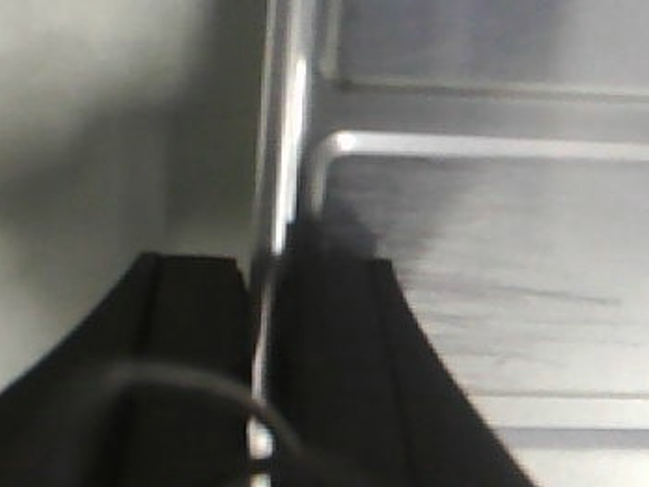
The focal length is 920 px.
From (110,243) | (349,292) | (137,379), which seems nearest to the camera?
(137,379)

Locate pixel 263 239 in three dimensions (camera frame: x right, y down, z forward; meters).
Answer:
(-0.008, 0.000, 0.124)

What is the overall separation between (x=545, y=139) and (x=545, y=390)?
0.04m

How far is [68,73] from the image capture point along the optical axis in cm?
12.4

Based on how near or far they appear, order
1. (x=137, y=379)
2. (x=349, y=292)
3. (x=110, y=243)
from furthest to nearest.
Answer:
(x=110, y=243), (x=349, y=292), (x=137, y=379)

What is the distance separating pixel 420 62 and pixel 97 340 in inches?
2.38

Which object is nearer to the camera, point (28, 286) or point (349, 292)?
point (349, 292)

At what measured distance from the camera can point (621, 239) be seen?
140 mm

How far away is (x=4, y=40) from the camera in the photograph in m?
0.12

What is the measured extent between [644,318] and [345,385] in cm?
7.1

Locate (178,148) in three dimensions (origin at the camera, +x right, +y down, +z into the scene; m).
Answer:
(-0.021, -0.013, 0.130)

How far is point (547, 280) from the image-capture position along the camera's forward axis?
0.14 meters

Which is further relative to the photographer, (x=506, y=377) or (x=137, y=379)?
(x=506, y=377)

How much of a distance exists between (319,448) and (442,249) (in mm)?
61

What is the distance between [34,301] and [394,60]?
64mm

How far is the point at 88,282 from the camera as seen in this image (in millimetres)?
138

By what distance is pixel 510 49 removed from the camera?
0.418 ft

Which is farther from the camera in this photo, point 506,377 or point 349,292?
point 506,377

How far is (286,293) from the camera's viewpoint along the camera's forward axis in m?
0.11

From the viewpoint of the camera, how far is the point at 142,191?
0.13m

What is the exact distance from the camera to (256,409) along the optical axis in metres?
0.10

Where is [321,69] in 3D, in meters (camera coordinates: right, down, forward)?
(0.000, -0.024, 0.124)

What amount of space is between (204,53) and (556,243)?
0.191ft
